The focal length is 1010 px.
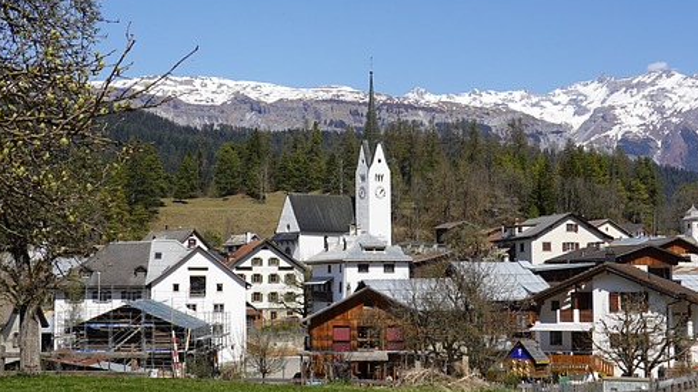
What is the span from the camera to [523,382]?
127ft

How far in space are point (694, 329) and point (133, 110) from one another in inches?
2138

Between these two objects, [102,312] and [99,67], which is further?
[102,312]

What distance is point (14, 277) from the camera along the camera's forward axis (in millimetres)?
34420

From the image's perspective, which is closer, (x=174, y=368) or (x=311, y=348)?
(x=174, y=368)

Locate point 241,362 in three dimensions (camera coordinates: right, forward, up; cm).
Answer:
(-527, 4956, -821)

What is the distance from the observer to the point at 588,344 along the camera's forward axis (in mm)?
56158

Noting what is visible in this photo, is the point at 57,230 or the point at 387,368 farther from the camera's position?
the point at 387,368

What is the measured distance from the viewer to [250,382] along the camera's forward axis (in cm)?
3038

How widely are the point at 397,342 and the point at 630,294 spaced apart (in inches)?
522

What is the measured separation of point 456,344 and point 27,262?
2088 cm

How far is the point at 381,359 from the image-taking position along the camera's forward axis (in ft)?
186

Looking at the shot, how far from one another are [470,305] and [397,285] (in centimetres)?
1786

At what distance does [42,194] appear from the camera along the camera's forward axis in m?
10.4

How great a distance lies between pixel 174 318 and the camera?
5638cm

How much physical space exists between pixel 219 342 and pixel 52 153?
5505 cm

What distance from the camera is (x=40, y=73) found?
9.87 meters

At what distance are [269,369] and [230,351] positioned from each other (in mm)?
18081

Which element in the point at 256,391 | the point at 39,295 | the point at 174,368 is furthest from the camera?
the point at 174,368

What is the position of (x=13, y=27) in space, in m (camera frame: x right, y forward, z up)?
(-3.78, 11.23, 1.90)

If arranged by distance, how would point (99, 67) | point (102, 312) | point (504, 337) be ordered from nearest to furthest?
point (99, 67), point (504, 337), point (102, 312)

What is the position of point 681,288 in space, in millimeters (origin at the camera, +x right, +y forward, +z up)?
(18991, 58006, -5295)

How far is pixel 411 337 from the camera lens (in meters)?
46.8
